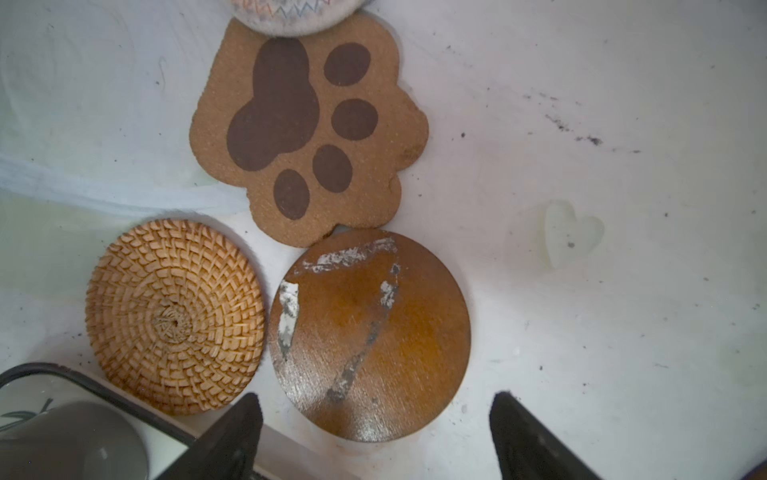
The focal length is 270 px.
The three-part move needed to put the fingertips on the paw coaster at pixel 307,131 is 34 mm to the left, 78 mm up and 92 mm forward.
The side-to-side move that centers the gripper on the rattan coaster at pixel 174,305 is 113 mm to the left.
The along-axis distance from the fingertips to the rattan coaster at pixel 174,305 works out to 64 mm.
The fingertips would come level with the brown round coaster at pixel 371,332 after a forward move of 49 mm.
